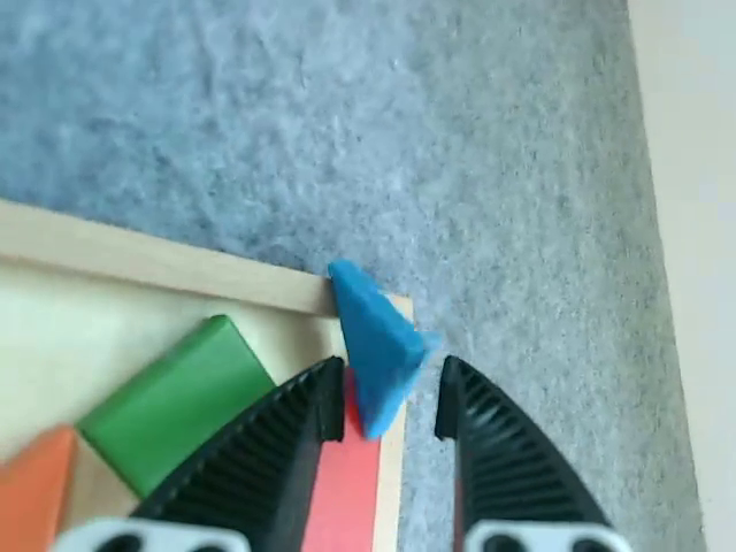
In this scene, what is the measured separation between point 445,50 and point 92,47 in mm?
124

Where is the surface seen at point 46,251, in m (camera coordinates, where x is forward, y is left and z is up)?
(0.090, 0.058, 0.004)

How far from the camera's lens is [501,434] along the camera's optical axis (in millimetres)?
96

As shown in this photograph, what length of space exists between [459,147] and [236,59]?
0.298 ft

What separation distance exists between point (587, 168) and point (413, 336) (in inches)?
7.69

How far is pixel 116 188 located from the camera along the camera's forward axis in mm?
108

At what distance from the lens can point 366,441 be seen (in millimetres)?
138

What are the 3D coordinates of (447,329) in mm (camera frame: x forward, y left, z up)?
(180, -23, -19)

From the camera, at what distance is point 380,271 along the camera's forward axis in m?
0.159

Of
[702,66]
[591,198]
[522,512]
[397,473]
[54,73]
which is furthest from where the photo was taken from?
[702,66]

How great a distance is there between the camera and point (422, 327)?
0.171 meters

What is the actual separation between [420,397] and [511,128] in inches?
4.80

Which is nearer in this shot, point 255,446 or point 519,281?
point 255,446

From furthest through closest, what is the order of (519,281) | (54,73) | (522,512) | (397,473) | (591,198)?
(591,198), (519,281), (397,473), (54,73), (522,512)

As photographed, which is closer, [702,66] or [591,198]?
[591,198]

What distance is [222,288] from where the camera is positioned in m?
0.113

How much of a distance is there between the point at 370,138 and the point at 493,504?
11.4 centimetres

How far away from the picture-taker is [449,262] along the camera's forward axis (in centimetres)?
18.4

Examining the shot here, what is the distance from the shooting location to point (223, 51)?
127 millimetres

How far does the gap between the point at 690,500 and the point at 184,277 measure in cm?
37.9

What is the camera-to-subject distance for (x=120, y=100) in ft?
0.359

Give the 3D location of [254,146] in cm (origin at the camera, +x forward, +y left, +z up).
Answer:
(13.1, 3.2, 3.3)

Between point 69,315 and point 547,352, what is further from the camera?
point 547,352
